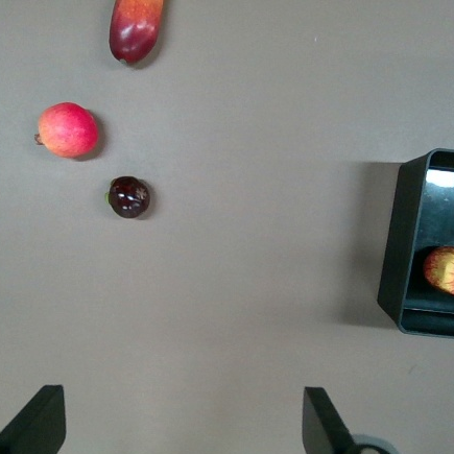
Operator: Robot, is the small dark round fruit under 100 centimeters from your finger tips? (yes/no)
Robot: Yes.
